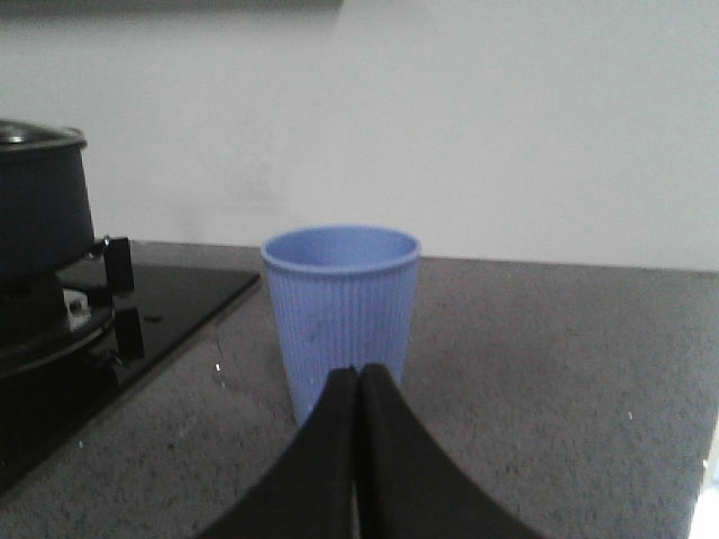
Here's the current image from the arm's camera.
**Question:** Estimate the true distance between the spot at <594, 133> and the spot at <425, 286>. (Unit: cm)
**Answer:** 21.8 centimetres.

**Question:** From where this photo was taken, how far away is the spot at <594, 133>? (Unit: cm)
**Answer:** 52.6 centimetres.

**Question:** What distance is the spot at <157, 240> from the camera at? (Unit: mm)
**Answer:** 676 millimetres.

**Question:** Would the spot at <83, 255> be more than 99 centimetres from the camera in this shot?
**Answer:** No.

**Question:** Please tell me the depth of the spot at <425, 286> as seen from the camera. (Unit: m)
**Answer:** 0.515 metres.

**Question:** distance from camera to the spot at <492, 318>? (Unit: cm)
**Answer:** 45.3 centimetres.

